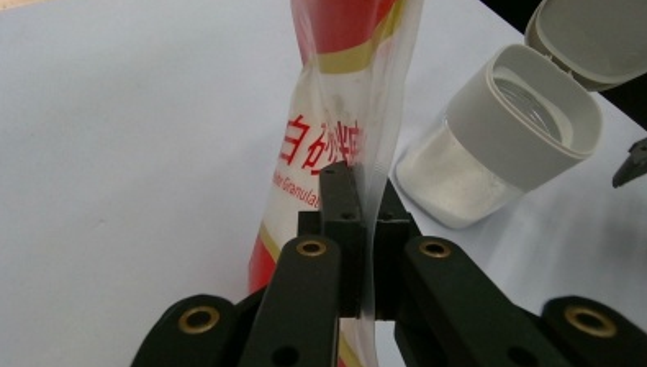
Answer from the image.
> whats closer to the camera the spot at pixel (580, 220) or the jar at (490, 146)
That would be the jar at (490, 146).
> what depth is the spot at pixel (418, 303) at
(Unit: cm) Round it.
The depth is 7 centimeters.
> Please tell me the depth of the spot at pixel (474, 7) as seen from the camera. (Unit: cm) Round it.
About 46 centimeters from the camera.
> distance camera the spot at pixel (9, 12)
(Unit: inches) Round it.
It's about 9 inches away.
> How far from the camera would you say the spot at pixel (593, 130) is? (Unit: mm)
211 millimeters or so.
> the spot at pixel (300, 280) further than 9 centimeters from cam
No.
